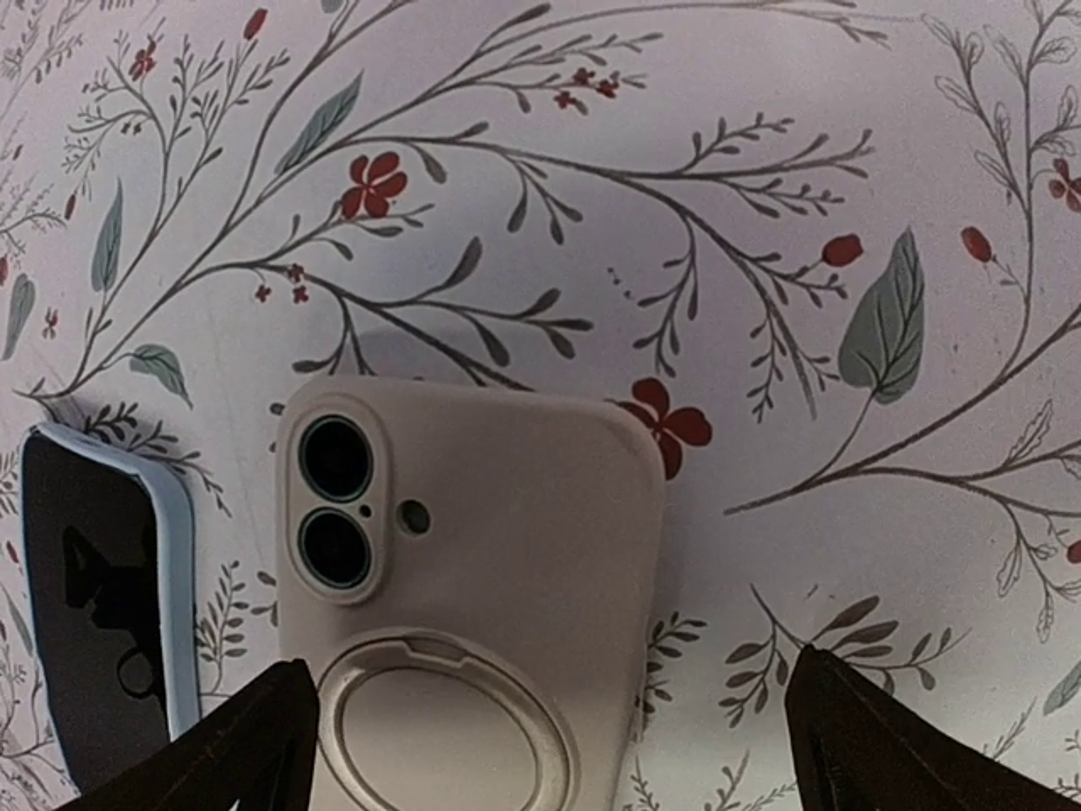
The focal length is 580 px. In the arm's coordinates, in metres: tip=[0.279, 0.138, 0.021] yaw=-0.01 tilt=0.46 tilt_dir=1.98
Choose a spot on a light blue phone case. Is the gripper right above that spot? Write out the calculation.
Light blue phone case: at (166, 494)
Going straight down, the gripper lands at: (556, 684)
Error right in the picture ≈ -0.094 m
Error up in the picture ≈ 0.032 m
Picture right, in the arm's axes = (cos(yaw), sin(yaw)) = (cos(-0.01), sin(-0.01)) = (1.000, -0.010)
Picture up, in the arm's axes = (-sin(yaw), cos(yaw)) = (0.010, 1.000)
Move = error right * picture right + error up * picture up = -0.094 * (1.000, -0.010) + 0.032 * (0.010, 1.000) = (-0.094, 0.033) m
New position = tip + move = (0.279, 0.138) + (-0.094, 0.033) = (0.185, 0.171) m
Distance to move = sqrt((-0.094)^2 + 0.033^2) = 0.100 m
Lined up (within 0.02 m)? 0.100 >= 0.02, so no
